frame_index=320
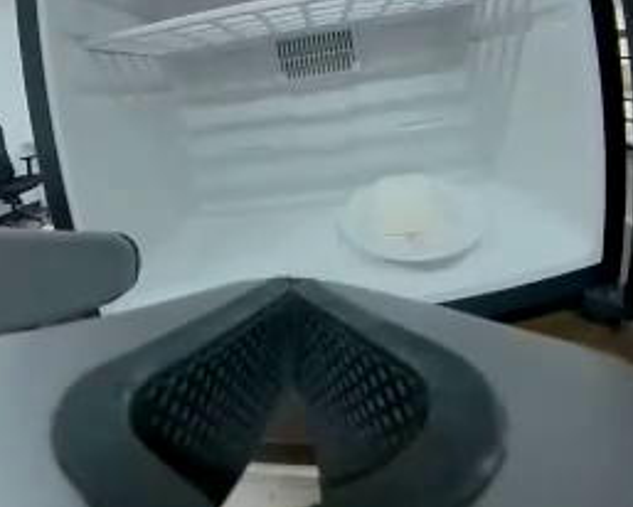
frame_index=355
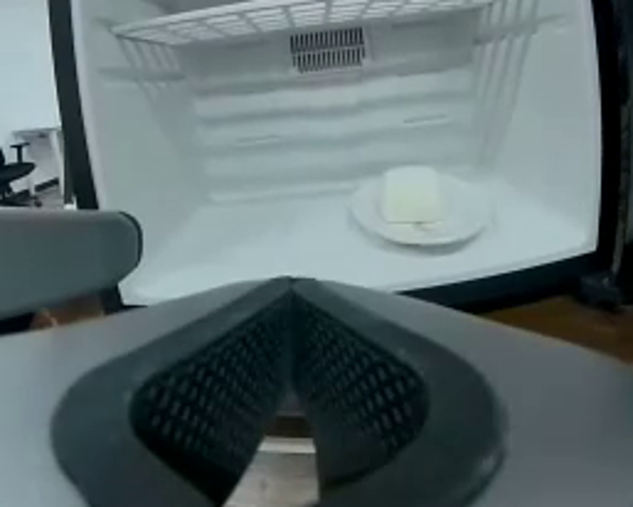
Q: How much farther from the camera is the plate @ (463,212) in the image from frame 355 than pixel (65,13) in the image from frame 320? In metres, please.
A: 0.144 m
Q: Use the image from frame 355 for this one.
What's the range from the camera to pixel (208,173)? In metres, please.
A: 0.454 m
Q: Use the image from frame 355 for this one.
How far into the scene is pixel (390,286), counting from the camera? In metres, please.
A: 0.283 m
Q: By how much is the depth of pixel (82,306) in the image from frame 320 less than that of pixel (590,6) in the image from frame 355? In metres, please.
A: 0.068 m
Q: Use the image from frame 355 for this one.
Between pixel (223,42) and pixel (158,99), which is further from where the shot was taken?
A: Pixel (223,42)
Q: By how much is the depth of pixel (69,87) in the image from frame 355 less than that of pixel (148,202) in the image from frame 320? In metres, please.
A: 0.122 m
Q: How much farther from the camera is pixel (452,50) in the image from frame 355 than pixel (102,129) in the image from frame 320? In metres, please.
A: 0.120 m
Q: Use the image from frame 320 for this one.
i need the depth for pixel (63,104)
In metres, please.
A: 0.218 m
